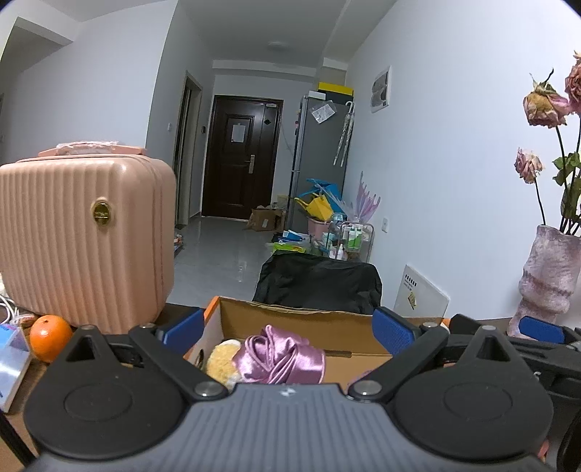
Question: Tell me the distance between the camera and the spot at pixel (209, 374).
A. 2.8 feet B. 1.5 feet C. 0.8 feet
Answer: C

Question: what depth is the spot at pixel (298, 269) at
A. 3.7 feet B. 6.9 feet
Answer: A

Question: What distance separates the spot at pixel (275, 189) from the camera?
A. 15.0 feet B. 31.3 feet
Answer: A

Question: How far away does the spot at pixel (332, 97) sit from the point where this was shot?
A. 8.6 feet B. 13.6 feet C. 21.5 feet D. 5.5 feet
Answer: A

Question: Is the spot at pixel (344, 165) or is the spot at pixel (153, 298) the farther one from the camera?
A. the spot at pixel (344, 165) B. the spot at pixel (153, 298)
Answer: A

